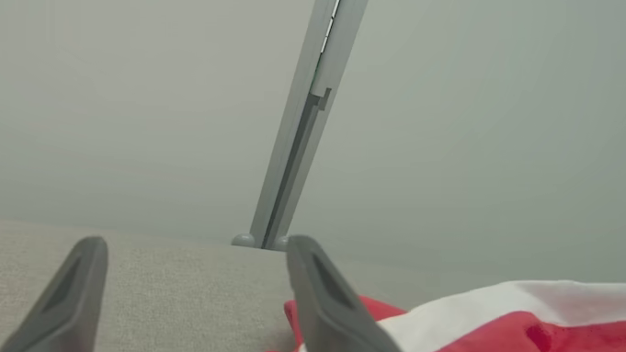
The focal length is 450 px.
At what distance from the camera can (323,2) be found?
0.663m

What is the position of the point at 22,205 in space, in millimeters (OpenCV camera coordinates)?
(-431, 41, 600)

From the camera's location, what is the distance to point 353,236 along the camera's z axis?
32.43 inches

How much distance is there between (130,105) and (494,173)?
618 millimetres

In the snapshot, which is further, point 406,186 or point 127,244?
point 406,186

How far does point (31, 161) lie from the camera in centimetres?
58.5

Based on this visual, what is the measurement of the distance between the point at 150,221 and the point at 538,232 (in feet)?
2.340

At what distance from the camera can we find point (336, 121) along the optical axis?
73.7 centimetres

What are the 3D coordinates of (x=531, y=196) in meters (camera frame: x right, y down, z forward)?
(0.380, 0.040, 0.901)

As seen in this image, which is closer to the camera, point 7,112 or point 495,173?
point 7,112

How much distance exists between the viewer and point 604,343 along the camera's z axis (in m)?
0.259

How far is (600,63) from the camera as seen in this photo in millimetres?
840

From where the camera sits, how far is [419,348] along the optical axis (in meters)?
0.249

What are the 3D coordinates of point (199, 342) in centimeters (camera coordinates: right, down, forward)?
(-7.4, 11.1, 28.4)

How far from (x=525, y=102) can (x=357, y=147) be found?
0.923ft

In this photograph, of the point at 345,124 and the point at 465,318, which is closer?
the point at 465,318

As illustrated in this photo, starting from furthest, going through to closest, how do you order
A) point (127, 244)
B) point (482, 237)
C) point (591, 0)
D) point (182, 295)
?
point (482, 237), point (591, 0), point (127, 244), point (182, 295)

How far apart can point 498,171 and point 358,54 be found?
1.101 feet

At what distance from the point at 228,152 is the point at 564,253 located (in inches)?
27.43

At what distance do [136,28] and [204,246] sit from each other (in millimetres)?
330

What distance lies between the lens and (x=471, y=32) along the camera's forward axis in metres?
0.752

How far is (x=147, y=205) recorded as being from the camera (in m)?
0.670

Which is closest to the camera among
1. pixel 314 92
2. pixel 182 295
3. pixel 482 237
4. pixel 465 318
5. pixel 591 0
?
pixel 465 318
